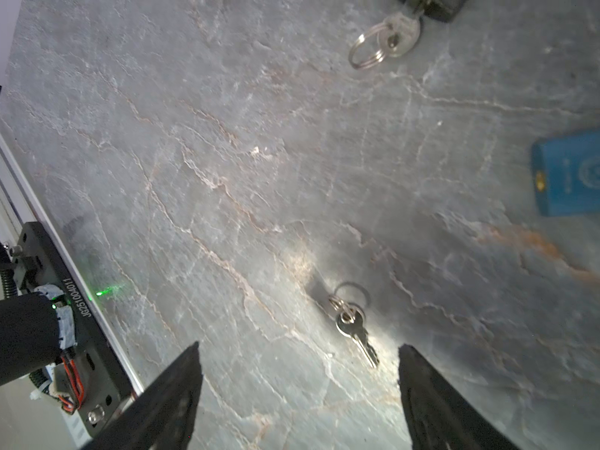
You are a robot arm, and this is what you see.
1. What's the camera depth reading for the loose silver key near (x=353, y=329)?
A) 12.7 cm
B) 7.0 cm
A
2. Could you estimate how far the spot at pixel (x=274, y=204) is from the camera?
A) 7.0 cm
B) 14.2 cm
B
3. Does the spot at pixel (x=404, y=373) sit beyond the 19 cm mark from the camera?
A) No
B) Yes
A
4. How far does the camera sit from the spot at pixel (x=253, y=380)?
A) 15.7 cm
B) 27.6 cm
A
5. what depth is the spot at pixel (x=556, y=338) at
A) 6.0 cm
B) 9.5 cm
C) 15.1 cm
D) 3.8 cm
B
